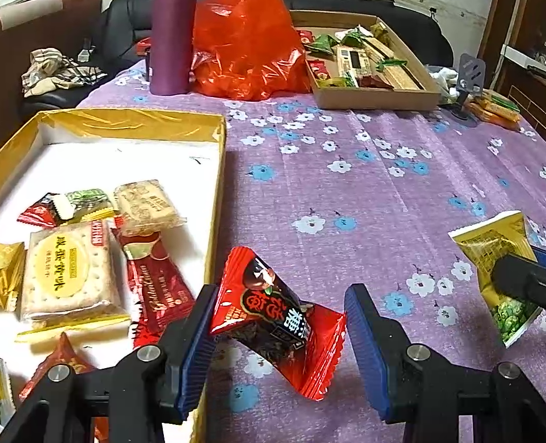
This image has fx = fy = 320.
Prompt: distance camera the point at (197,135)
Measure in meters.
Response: Roughly 0.324 m.

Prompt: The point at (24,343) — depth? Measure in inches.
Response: Somewhere near 5.9 in.

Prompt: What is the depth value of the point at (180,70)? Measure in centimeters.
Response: Roughly 41.9 cm.

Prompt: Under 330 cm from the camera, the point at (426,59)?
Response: Yes.

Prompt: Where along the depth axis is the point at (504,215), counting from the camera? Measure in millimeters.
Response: Somewhere near 145 mm.

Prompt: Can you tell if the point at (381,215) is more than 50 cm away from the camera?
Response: No.

